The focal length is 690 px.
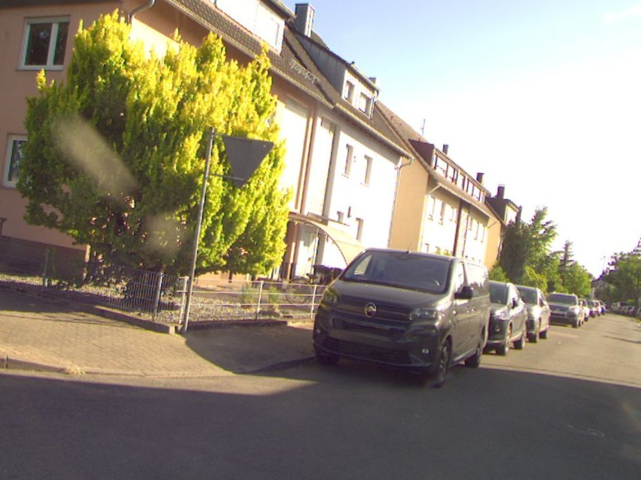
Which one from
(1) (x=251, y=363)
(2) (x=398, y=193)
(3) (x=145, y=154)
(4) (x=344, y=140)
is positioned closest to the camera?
(1) (x=251, y=363)

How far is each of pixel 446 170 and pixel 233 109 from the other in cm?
3522

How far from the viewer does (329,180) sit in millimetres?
27437

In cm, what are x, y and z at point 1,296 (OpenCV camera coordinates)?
(-530, 90, 1088)

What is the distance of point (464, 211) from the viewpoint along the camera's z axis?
50.1 meters

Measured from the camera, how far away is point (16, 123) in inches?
640

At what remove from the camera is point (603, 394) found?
39.8 feet

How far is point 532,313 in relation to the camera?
21.5 metres

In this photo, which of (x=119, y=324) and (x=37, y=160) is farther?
(x=37, y=160)

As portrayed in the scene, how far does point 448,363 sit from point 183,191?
15.1 ft

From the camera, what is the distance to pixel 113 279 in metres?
11.5

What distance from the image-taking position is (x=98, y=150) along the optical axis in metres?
11.1

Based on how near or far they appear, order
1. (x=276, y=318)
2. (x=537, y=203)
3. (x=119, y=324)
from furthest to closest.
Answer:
(x=537, y=203)
(x=276, y=318)
(x=119, y=324)

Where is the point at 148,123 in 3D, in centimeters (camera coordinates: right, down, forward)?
(-269, -177, 1050)

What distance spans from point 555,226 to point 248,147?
62058 mm

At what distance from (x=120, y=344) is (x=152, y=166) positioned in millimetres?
2955

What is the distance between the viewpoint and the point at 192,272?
41.2 ft

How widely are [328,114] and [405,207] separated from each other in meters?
15.6

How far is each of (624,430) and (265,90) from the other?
317 inches

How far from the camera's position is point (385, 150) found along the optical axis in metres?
32.8

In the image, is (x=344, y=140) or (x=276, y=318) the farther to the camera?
(x=344, y=140)

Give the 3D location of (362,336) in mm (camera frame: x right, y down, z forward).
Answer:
(548, 1263, 9479)

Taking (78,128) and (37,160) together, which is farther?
(37,160)
